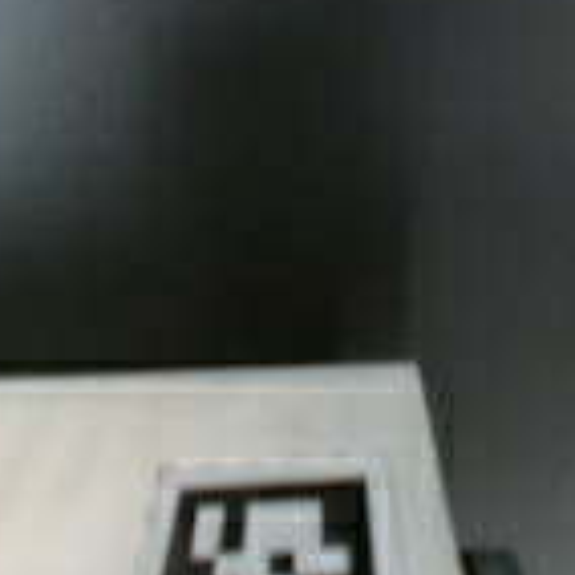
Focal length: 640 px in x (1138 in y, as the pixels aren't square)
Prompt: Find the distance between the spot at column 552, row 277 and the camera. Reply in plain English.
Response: From where the picture was taken, the spot at column 552, row 277 is about 3.7 inches away.

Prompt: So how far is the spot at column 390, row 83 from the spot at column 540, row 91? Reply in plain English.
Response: Going straight from the spot at column 390, row 83 to the spot at column 540, row 91 covers 0.9 inches.

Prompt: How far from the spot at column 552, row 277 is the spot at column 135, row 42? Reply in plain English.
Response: The spot at column 135, row 42 and the spot at column 552, row 277 are 2.5 inches apart.

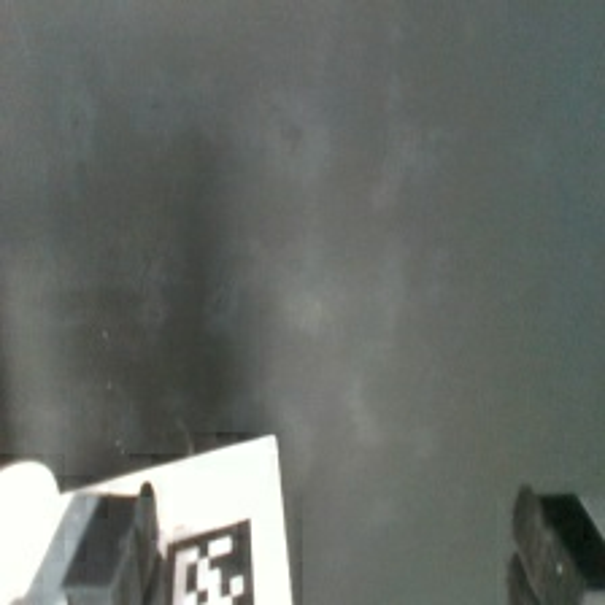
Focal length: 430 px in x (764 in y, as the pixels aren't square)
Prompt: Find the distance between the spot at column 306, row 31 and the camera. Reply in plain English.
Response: From where the picture was taken, the spot at column 306, row 31 is about 5.3 inches away.

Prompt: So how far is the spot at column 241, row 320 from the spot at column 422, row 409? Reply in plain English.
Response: Going straight from the spot at column 241, row 320 to the spot at column 422, row 409 covers 3.3 inches.

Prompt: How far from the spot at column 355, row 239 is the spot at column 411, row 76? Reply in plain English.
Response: The spot at column 411, row 76 and the spot at column 355, row 239 are 1.5 inches apart.

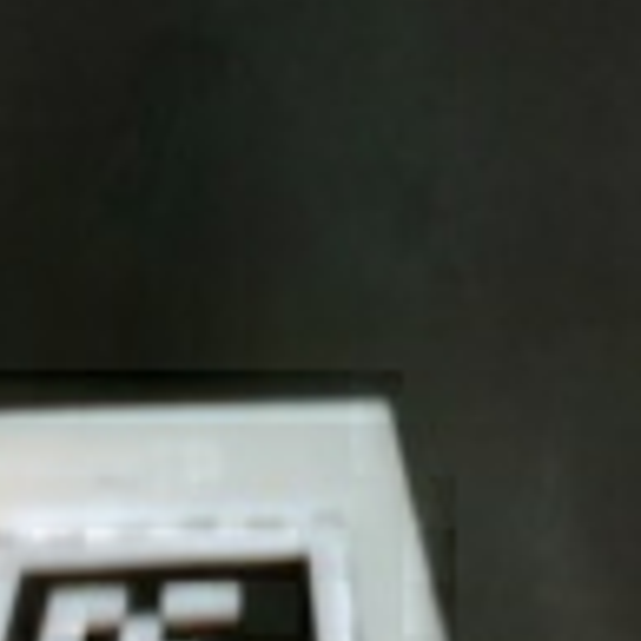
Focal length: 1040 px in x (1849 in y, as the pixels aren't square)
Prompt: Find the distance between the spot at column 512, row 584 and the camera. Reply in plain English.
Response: From where the picture was taken, the spot at column 512, row 584 is about 5.7 inches away.

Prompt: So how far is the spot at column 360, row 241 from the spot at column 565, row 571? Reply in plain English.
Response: Going straight from the spot at column 360, row 241 to the spot at column 565, row 571 covers 1.6 inches.

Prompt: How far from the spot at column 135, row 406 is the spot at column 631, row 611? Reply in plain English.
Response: The spot at column 631, row 611 and the spot at column 135, row 406 are 2.8 inches apart.

